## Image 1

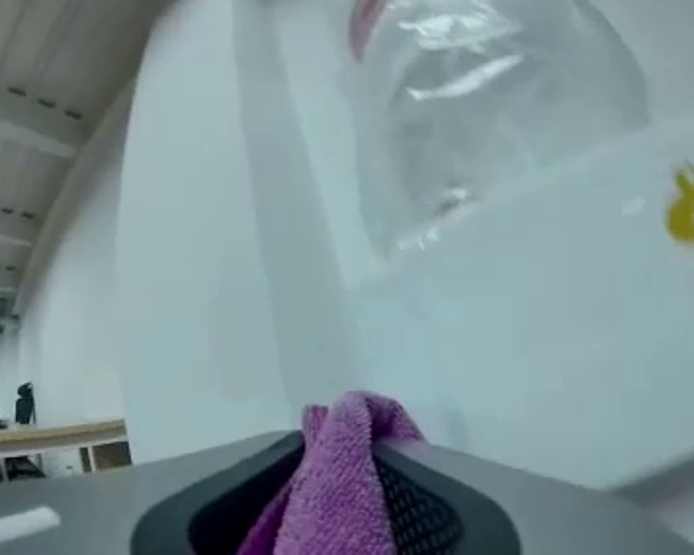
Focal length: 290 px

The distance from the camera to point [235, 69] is 55.3 cm.
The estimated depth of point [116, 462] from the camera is 102.3 cm.
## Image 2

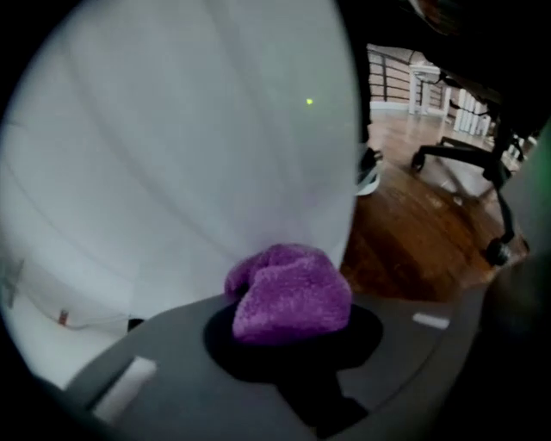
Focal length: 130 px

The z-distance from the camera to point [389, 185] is 32.8 cm.
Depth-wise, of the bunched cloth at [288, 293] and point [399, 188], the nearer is the bunched cloth at [288, 293].
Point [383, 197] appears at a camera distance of 31.0 cm.
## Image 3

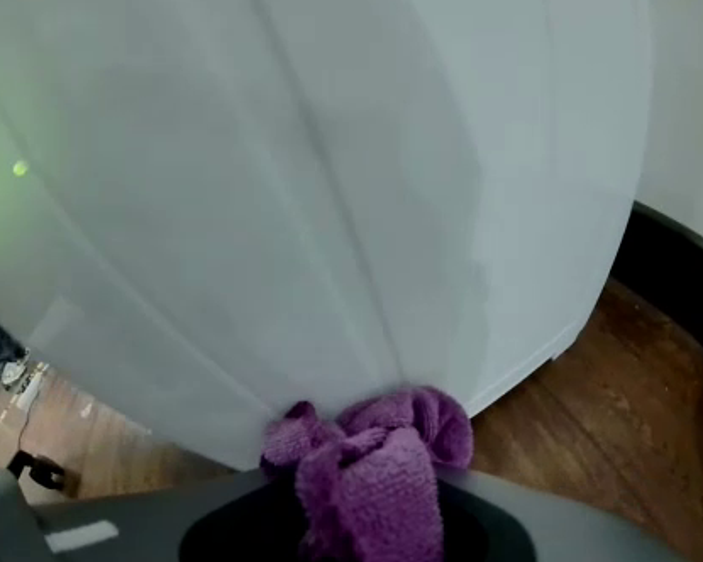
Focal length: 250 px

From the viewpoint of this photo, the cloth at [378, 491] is 5.6 cm away.
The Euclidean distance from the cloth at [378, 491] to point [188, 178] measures 9.0 cm.
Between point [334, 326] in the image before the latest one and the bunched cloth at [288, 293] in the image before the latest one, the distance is 3.1 cm.
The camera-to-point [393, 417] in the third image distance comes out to 9.0 cm.
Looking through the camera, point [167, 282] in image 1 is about 53.0 cm away.
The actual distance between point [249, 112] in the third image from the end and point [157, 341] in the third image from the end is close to 49.2 cm.
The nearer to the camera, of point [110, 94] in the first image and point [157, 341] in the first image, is point [157, 341] in the first image.
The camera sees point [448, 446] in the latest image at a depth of 9.1 cm.
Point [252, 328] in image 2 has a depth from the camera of 5.3 cm.
